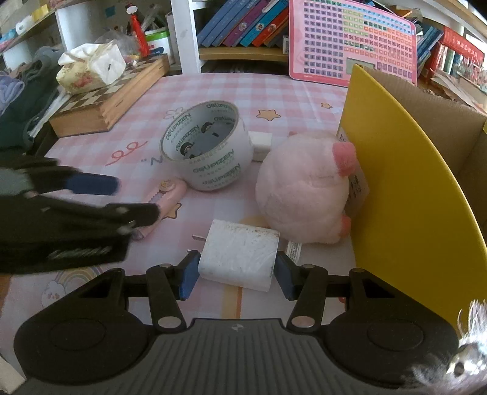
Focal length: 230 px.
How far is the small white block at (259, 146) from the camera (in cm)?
25.4
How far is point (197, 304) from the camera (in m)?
0.156
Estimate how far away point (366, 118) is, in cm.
15.1
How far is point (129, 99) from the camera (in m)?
0.352
